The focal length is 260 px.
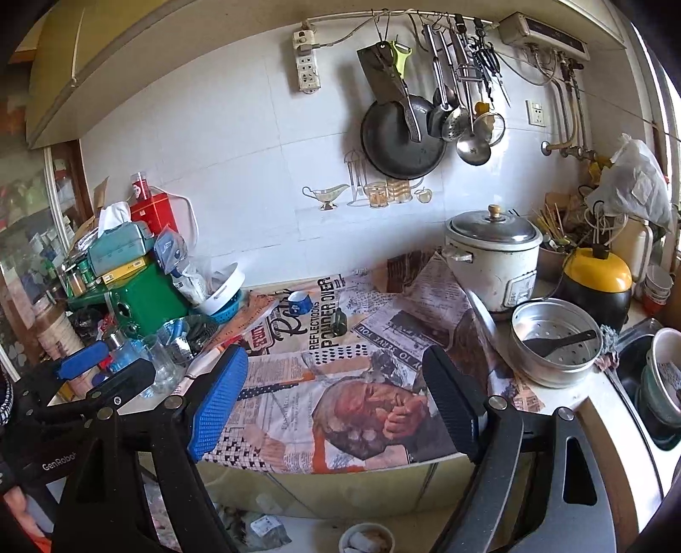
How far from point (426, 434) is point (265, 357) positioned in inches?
13.96

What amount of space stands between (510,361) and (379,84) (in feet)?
2.13

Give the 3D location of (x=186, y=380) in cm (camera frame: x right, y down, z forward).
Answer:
(-32.6, 21.8, 47.1)

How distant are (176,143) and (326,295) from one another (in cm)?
62.3

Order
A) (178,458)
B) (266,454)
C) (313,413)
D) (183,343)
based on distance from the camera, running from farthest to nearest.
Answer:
1. (183,343)
2. (313,413)
3. (266,454)
4. (178,458)

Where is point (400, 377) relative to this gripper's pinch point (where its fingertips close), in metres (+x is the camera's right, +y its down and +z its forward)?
(0.111, 0.130, 0.292)

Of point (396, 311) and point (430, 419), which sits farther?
point (396, 311)

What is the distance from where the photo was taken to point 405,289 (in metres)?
0.66

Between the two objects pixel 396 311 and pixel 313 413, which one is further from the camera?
pixel 396 311

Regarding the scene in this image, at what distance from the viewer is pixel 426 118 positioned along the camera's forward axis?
1.647ft

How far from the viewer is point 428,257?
0.73 m

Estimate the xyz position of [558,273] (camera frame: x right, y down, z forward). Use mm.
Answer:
(562, -20, 481)

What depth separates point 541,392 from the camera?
31.6 cm

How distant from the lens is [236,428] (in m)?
0.38

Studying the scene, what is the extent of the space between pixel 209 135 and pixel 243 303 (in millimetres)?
494

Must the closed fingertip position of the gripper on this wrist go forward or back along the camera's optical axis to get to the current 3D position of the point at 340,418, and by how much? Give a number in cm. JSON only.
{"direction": "forward", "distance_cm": 23.6}

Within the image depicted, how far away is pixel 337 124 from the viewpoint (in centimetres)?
57.0

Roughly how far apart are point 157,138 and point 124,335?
55.8 centimetres

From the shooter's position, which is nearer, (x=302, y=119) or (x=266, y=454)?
(x=266, y=454)

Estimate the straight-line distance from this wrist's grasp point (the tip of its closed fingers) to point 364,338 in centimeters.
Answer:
41.3

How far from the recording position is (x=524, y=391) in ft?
1.09

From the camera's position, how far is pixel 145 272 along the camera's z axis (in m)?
0.52

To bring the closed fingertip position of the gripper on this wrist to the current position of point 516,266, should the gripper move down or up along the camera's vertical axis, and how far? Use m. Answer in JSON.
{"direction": "up", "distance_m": 0.063}

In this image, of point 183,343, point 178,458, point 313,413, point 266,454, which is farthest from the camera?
point 183,343

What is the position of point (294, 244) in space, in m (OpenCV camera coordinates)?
(-0.116, -0.102, 0.718)

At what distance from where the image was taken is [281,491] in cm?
48.9

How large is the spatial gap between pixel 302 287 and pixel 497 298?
19.83 inches
